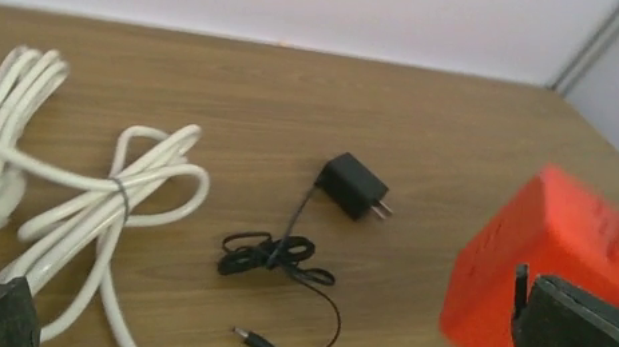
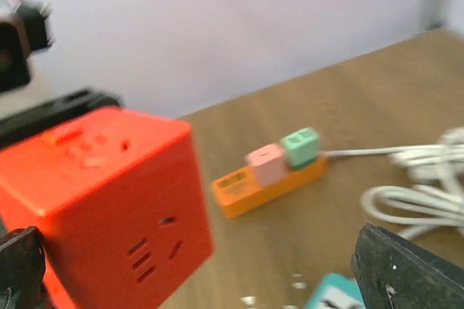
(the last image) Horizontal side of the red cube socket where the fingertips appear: right
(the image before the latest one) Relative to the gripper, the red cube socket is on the right.
